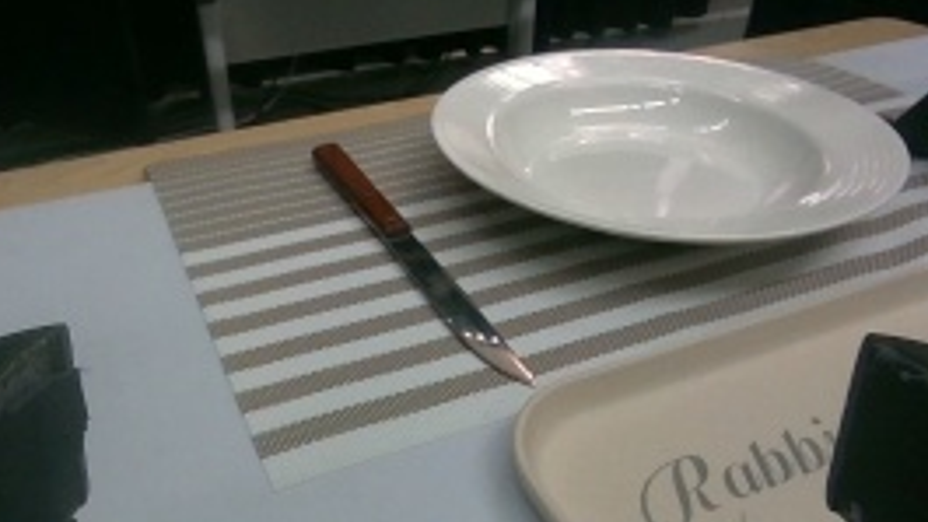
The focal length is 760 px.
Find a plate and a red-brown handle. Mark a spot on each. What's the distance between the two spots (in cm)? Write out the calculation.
Plate: pixel (667, 145), depth ≈ 40.6 cm
Red-brown handle: pixel (341, 169), depth ≈ 39.1 cm
Difference in the image plane ≈ 17.4 cm
Depth difference = 40.6 − 39.1 = 1.5 cm
Distance = √(difference in the image plane² + depth difference²) = √(17.4² + 1.5²) = 17.5 cm
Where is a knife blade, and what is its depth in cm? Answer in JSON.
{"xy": [471, 327], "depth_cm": 29.6}
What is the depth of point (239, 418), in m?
0.261
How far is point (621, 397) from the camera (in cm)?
25.8
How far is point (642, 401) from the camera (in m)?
0.258
